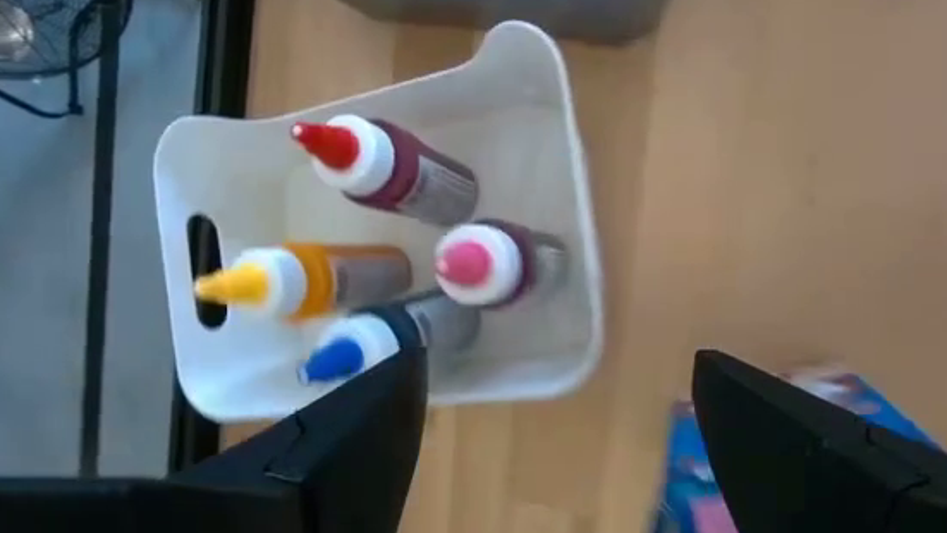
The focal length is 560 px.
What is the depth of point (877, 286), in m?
0.239
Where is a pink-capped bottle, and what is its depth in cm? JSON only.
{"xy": [499, 260], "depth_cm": 18.7}
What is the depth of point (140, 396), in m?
1.458
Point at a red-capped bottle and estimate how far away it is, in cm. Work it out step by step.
Pixel: (389, 172)
Opposite edges: (364, 206), (403, 129)
Span in pixels = √((403 - 364)² + (206 - 129)²) = 86 px
True span ≈ 3.3 cm
Depth = focal length · true span / span in pixels = 560 · 3.3 / 86 = 21.5 cm
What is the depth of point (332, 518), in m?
0.066
